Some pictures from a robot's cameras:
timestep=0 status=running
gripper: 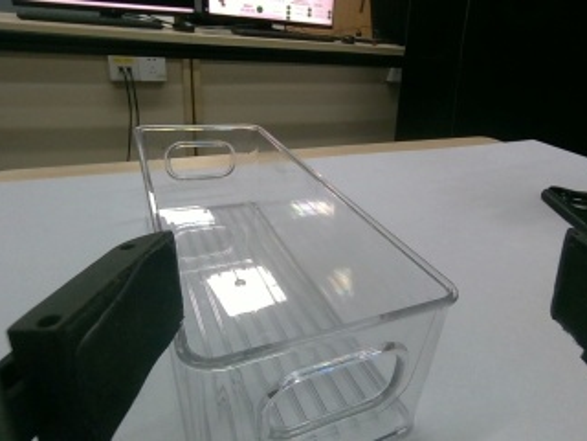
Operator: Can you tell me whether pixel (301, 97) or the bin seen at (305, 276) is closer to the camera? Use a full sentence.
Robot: Of pixel (301, 97) and the bin seen at (305, 276), the shallower in depth is the bin seen at (305, 276).
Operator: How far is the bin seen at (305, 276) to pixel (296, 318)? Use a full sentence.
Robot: The distance of the bin seen at (305, 276) from pixel (296, 318) is about 4.2 cm.
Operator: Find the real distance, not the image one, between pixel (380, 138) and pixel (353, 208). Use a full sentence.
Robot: distance from pixel (380, 138) to pixel (353, 208) is roughly 197.0 cm
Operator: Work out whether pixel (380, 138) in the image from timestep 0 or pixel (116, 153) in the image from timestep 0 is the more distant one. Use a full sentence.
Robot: Of the pair pixel (380, 138) in the image from timestep 0 and pixel (116, 153) in the image from timestep 0, the one farther out is pixel (380, 138) in the image from timestep 0.
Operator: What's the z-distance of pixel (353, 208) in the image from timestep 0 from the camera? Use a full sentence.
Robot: The camera sees pixel (353, 208) in the image from timestep 0 at a depth of 20.6 cm.
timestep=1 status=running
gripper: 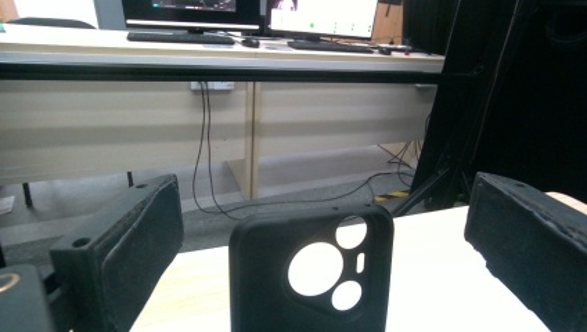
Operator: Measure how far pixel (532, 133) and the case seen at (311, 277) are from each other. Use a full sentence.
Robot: Pixel (532, 133) and the case seen at (311, 277) are 135.3 cm apart.
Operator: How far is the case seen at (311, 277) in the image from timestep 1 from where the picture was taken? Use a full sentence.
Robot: From where the picture was taken, the case seen at (311, 277) in the image from timestep 1 is about 31.7 cm away.
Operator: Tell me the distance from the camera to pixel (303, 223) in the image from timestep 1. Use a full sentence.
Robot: Seen from the camera, pixel (303, 223) in the image from timestep 1 lies at a depth of 12.7 cm.
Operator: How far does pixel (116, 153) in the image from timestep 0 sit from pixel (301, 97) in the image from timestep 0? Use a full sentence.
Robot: Between pixel (301, 97) in the image from timestep 0 and pixel (116, 153) in the image from timestep 0, the distance is 78.3 cm.
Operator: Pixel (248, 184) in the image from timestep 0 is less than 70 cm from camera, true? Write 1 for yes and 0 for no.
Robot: 1
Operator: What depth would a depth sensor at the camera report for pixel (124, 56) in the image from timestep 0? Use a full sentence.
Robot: The camera depth at pixel (124, 56) in the image from timestep 0 is 131.5 cm.
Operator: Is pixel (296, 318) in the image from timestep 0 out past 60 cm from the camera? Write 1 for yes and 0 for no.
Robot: 0
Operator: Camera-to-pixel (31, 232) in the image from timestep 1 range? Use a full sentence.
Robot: Looking through the camera, pixel (31, 232) in the image from timestep 1 is about 133.1 cm away.
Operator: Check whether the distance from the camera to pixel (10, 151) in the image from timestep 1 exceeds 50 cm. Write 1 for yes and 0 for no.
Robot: 1
